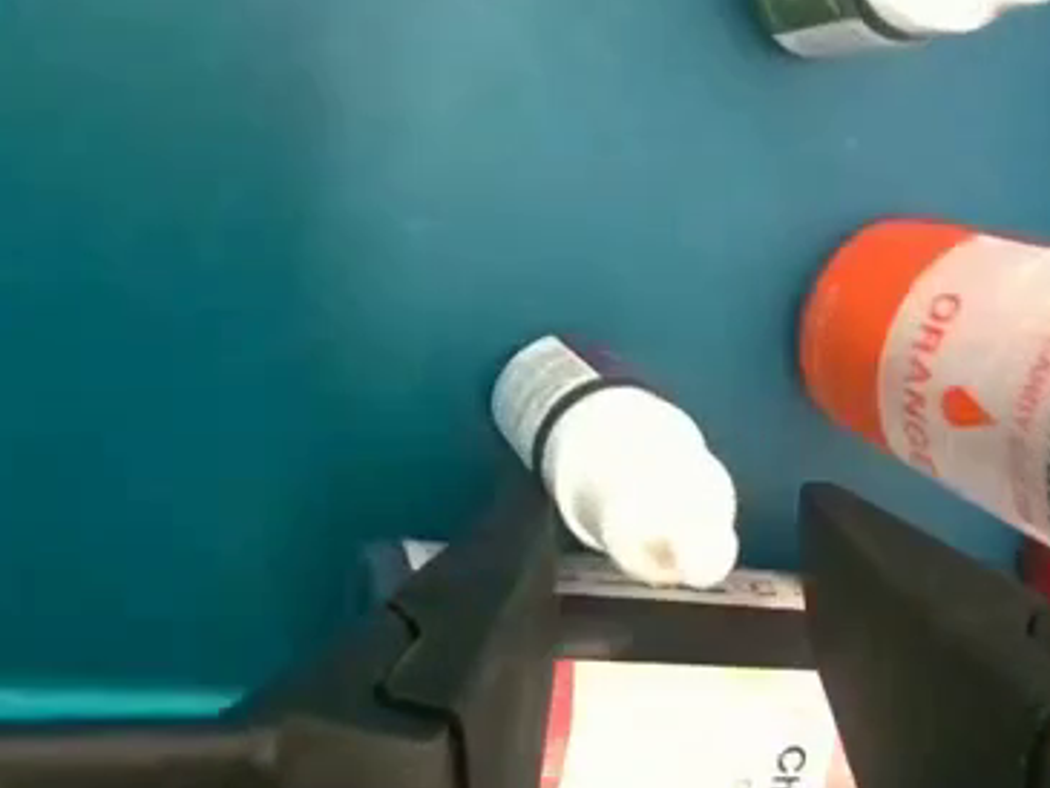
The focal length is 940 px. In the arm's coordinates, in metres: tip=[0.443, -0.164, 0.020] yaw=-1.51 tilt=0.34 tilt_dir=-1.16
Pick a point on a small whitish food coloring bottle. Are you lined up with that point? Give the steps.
Small whitish food coloring bottle: pixel (608, 441)
Where the gripper would land: (679, 514)
Error right in the picture ≈ -0.011 m
Error up in the picture ≈ 0.013 m
Picture right, in the arm's axes = (cos(yaw), sin(yaw)) = (cos(-1.51), sin(-1.51)) = (0.061, -0.998)
Picture up, in the arm's axes = (-sin(yaw), cos(yaw)) = (0.998, 0.061)
Move = error right * picture right + error up * picture up = -0.011 * (0.061, -0.998) + 0.013 * (0.998, 0.061) = (0.012, 0.012) m
New position = tip + move = (0.443, -0.164) + (0.012, 0.012) = (0.455, -0.152) m
Distance to move = sqrt(0.012^2 + 0.012^2) = 0.017 m
Lined up (within 0.02 m)? 0.017 < 0.02, so yes
